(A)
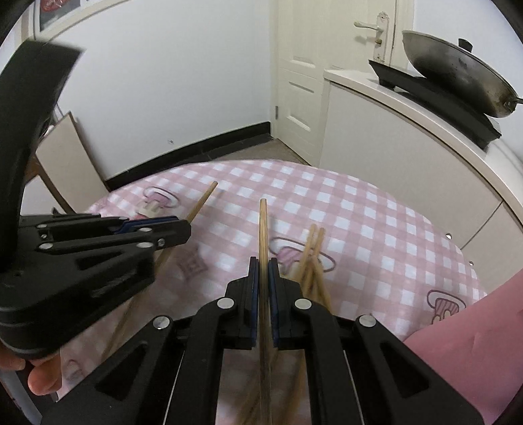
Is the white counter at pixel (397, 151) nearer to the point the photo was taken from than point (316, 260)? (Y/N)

N

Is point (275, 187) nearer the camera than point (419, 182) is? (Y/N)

Y

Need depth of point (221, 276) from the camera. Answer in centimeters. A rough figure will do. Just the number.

15

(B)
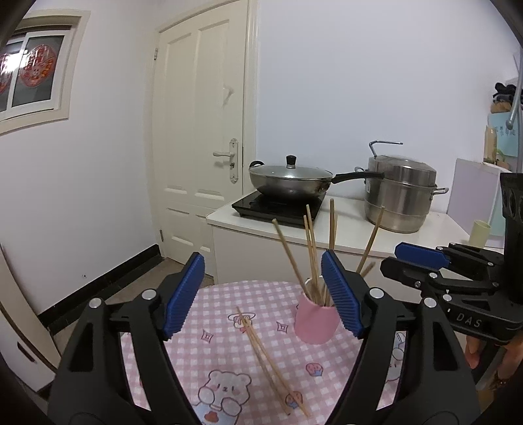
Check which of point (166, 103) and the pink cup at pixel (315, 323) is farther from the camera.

point (166, 103)

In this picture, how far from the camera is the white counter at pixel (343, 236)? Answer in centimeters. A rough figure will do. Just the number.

56

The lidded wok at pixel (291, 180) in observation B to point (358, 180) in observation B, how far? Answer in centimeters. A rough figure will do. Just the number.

47

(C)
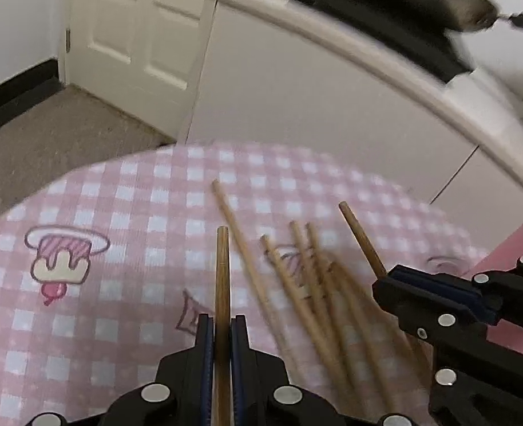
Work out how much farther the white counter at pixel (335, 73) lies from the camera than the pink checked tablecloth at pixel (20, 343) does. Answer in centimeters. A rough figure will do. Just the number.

26

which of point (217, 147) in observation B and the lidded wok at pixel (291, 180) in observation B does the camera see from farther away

point (217, 147) in observation B

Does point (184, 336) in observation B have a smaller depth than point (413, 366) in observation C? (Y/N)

N

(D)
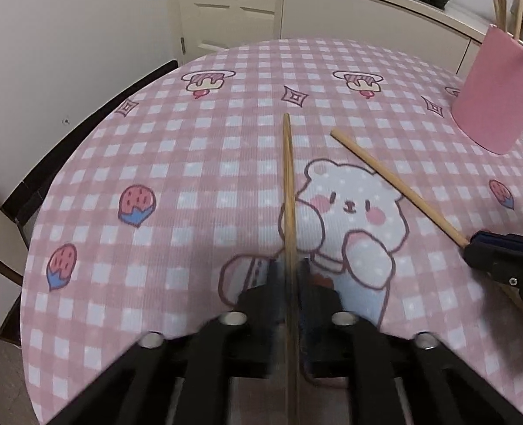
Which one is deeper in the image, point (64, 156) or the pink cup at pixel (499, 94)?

point (64, 156)

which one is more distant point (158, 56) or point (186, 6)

point (158, 56)

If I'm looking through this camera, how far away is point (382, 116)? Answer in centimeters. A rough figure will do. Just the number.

20

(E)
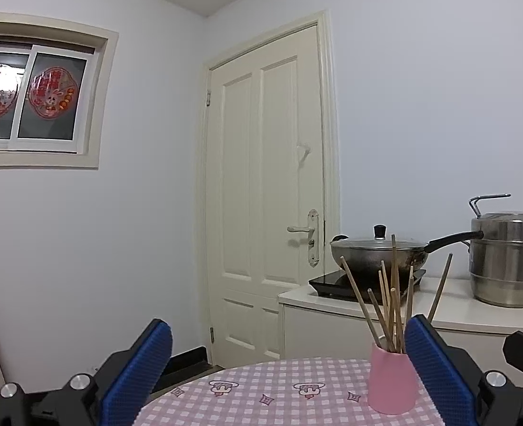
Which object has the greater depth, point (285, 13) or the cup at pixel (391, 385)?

point (285, 13)

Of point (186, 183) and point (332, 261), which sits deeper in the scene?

point (186, 183)

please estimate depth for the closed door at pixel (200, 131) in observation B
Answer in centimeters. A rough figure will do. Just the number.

117

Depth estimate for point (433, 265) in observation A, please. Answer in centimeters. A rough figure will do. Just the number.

14

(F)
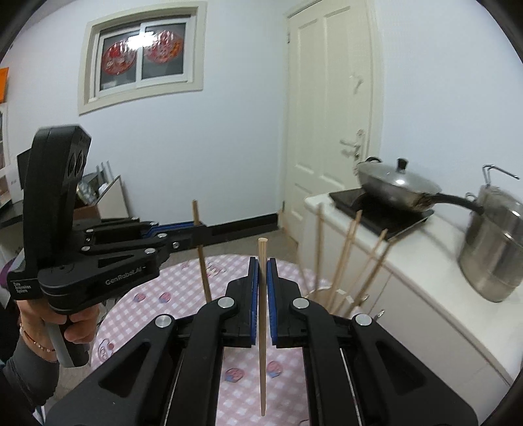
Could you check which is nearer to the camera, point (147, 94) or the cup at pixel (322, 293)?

cup at pixel (322, 293)

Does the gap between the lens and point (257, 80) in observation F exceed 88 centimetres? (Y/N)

Y

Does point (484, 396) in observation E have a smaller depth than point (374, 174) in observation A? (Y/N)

Y

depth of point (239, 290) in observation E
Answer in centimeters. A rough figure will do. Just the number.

164

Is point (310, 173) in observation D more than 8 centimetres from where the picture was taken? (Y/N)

Y

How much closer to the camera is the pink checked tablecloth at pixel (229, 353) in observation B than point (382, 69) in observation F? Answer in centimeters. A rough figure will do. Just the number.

38

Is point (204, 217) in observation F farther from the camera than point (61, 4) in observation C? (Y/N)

Y

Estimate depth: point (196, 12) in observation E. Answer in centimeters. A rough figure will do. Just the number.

184

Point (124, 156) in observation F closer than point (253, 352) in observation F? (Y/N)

N

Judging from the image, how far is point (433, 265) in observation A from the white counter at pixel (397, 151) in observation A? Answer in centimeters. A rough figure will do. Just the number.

22

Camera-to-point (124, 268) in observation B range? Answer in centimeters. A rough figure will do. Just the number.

133

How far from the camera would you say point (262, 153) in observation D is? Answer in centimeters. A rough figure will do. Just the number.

18

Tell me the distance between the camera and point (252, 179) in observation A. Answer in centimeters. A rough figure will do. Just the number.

21

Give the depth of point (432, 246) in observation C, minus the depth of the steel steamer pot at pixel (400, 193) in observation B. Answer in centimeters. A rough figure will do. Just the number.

-25

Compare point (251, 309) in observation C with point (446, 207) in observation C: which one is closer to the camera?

point (251, 309) in observation C

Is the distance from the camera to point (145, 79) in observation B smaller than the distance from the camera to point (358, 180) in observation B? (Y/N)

N

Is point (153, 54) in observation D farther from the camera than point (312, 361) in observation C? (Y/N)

Y

